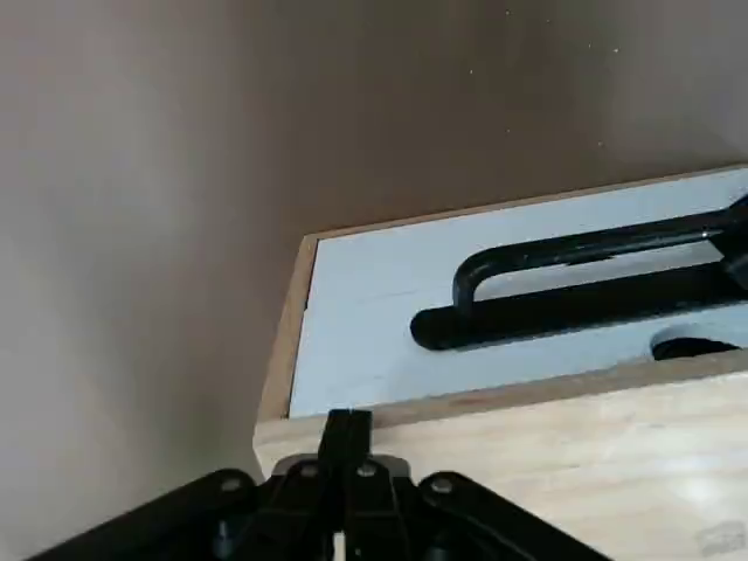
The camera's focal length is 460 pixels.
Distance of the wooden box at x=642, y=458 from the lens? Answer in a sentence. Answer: The range from the camera to the wooden box at x=642, y=458 is 6.8 inches.
